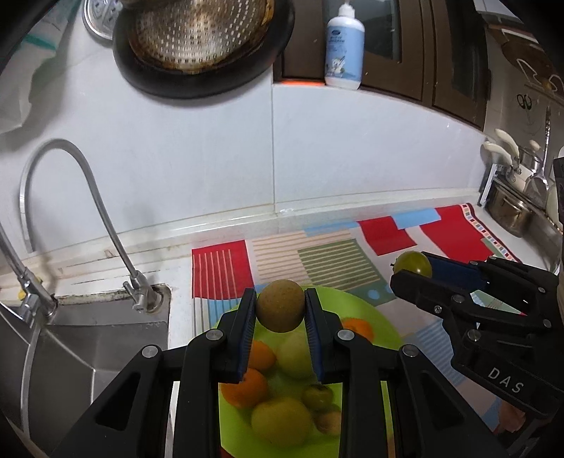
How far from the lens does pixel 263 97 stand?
0.239 m

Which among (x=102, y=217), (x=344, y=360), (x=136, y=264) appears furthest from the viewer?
(x=136, y=264)

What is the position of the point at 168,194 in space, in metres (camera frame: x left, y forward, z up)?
(0.165, 0.286, 0.066)

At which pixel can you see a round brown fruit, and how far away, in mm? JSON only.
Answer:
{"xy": [280, 306], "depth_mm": 104}

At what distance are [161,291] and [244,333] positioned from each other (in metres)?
0.268

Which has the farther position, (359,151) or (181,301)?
(359,151)

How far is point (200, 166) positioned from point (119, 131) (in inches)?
5.26

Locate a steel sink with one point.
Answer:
(88,338)

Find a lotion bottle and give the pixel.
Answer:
(345,49)

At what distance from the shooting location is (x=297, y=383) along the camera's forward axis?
180mm

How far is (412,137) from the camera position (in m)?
0.327

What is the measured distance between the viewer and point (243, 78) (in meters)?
0.205

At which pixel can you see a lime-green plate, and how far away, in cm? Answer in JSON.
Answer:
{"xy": [356, 306], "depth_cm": 23.7}

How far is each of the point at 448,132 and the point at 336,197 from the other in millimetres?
332

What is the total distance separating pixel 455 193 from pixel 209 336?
660 mm

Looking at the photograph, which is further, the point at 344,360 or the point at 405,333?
the point at 405,333

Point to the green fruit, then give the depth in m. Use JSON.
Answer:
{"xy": [412, 262], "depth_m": 0.117}

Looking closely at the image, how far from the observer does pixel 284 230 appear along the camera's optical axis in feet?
1.187

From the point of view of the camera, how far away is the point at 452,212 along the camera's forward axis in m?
0.423

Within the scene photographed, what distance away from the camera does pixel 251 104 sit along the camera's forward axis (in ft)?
0.795

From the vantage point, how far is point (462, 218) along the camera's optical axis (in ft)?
1.370

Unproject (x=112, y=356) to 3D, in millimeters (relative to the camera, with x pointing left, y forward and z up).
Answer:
(237, 205, -165)
